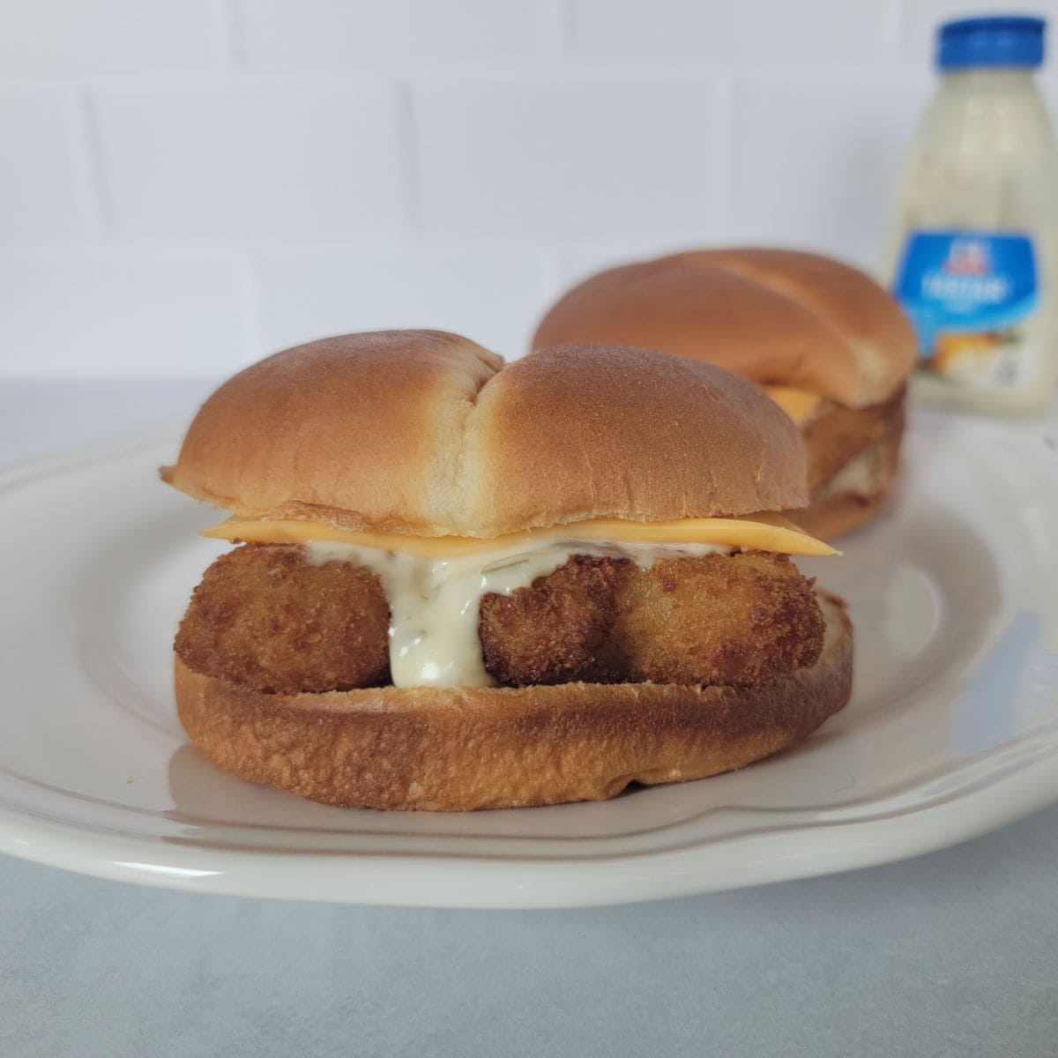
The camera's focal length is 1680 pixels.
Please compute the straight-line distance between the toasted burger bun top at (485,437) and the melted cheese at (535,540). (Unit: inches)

Roughly 0.8 inches

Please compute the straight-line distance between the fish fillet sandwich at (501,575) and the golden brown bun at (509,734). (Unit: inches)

Roughly 1.1 inches

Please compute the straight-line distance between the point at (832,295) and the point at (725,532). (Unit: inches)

Roughly 6.0 inches

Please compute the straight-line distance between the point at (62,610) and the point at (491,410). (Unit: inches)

Roughly 4.4 inches

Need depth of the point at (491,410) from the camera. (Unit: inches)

Roughly 11.1 inches

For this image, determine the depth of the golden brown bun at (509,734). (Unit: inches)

Roughly 10.7 inches

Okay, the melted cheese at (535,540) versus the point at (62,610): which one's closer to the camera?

The melted cheese at (535,540)

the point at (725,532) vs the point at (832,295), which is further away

The point at (832,295)

